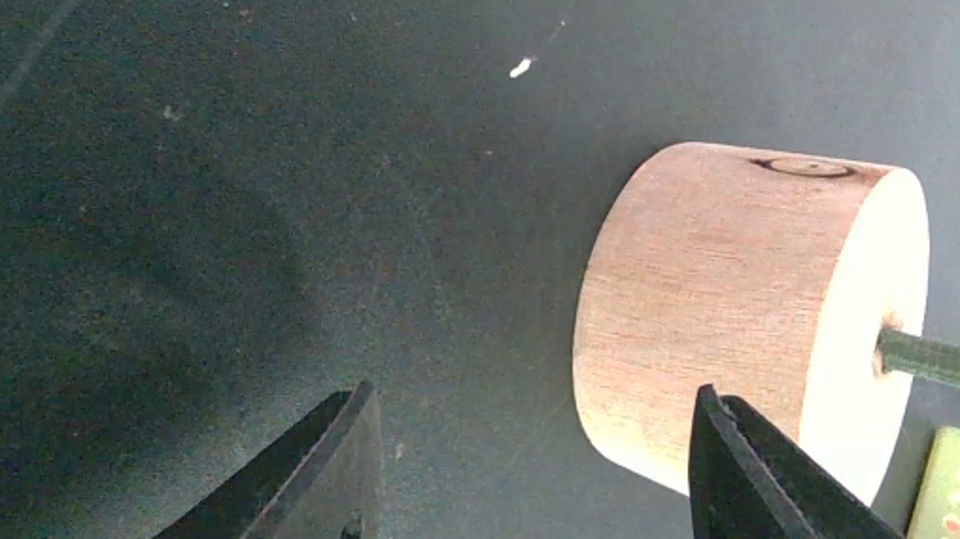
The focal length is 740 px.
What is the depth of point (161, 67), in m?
0.086
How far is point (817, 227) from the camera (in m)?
0.135
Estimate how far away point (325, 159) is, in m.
0.105
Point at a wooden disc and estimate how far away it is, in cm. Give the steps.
Location: (747, 271)
Edges: (578, 303), (873, 340)
Size in the image = √((873 − 578)² + (340 − 303)²) = 297 px
True size ≈ 5.9 cm
Distance from the camera = focal length × true size / size in the image = 740 × 5.9 / 297 = 14.7 cm
